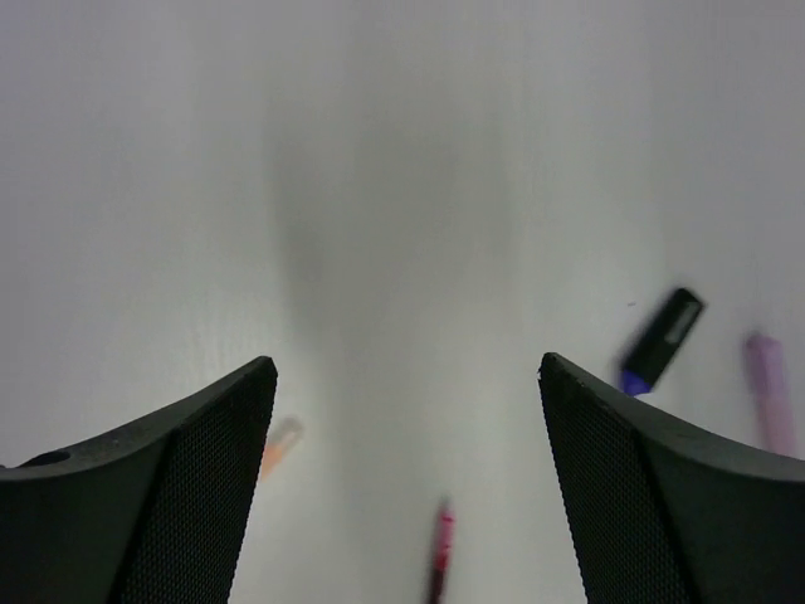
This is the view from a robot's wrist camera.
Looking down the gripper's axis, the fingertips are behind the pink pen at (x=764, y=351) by 11.7 centimeters.
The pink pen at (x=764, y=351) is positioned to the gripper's right.
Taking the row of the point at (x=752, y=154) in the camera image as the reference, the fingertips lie below it.
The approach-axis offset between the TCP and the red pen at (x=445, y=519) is 1.7 centimeters.
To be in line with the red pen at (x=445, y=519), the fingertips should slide 2.6 centimeters right.
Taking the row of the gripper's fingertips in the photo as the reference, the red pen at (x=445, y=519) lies below it.
